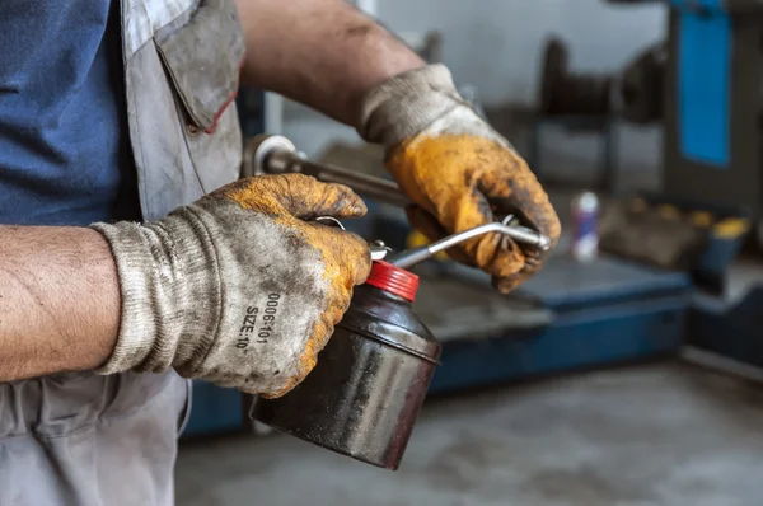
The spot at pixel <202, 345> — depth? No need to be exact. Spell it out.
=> eighty-one centimetres
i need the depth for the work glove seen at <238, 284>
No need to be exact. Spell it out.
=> eighty centimetres
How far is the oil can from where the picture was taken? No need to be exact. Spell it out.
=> eighty-eight centimetres
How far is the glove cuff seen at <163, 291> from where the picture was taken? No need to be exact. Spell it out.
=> seventy-nine centimetres
